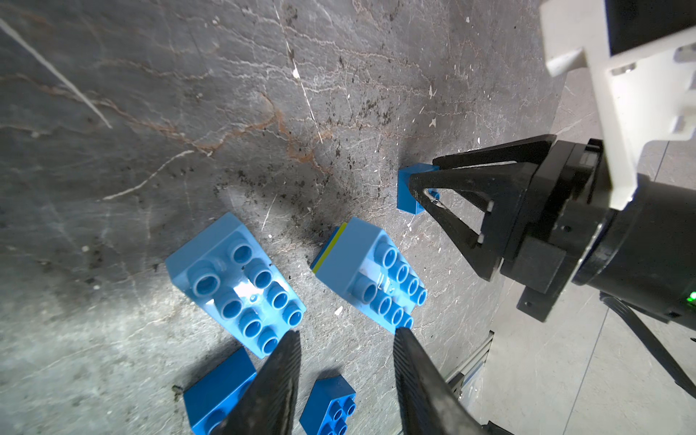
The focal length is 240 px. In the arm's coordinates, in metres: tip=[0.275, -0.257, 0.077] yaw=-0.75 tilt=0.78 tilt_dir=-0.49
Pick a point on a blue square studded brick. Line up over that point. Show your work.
Blue square studded brick: pixel (361, 266)
Spot straight below the gripper: (290, 295)
Error right in the picture ≈ 0.016 m
Error up in the picture ≈ 0.024 m
Picture right, in the arm's axes = (cos(yaw), sin(yaw)) = (cos(-0.75), sin(-0.75)) = (0.732, -0.682)
Picture up, in the arm's axes = (-sin(yaw), cos(yaw)) = (0.682, 0.732)
Move = error right * picture right + error up * picture up = 0.016 * (0.732, -0.682) + 0.024 * (0.682, 0.732) = (0.028, 0.007) m
New position = tip + move = (0.275, -0.257) + (0.028, 0.007) = (0.303, -0.250) m
Length of the move = sqrt(0.028^2 + 0.007^2) = 0.029 m
Lined up before the move (within 0.02 m)? 0.029 >= 0.02, so no
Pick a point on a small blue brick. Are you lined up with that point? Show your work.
Small blue brick: pixel (221, 268)
Spot straight below the gripper: (290, 295)
Error right in the picture ≈ -0.030 m
Error up in the picture ≈ 0.026 m
Picture right, in the arm's axes = (cos(yaw), sin(yaw)) = (cos(-0.75), sin(-0.75)) = (0.732, -0.682)
Picture up, in the arm's axes = (-sin(yaw), cos(yaw)) = (0.682, 0.732)
Move = error right * picture right + error up * picture up = -0.030 * (0.732, -0.682) + 0.026 * (0.682, 0.732) = (-0.004, 0.039) m
New position = tip + move = (0.275, -0.257) + (-0.004, 0.039) = (0.271, -0.218) m
Length of the move = sqrt((-0.004)^2 + 0.039^2) = 0.039 m
Lined up (within 0.02 m)? 0.039 >= 0.02, so no
